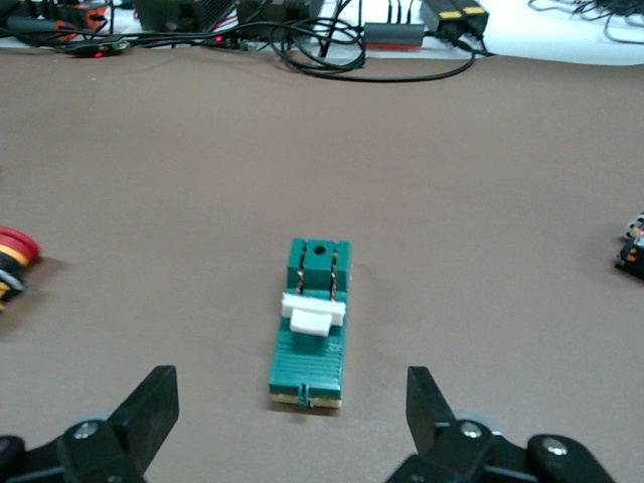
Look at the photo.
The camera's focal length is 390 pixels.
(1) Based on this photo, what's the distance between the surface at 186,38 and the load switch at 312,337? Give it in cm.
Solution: 57.9
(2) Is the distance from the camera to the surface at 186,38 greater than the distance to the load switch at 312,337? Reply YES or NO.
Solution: YES
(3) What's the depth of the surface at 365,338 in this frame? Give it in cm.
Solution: 27.7
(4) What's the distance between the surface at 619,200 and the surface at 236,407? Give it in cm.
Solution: 38.3
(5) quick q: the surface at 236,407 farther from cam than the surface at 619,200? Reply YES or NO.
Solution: NO
